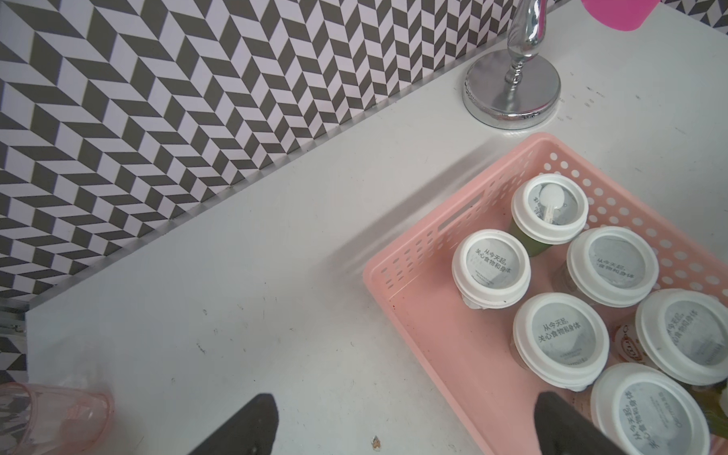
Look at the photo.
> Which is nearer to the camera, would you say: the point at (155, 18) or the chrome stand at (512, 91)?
point at (155, 18)
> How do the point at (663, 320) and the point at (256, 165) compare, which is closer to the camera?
point at (663, 320)
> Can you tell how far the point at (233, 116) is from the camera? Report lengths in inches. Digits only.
15.3
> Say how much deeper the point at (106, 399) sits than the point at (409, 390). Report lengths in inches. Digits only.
1.8
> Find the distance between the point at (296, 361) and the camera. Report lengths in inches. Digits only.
12.1
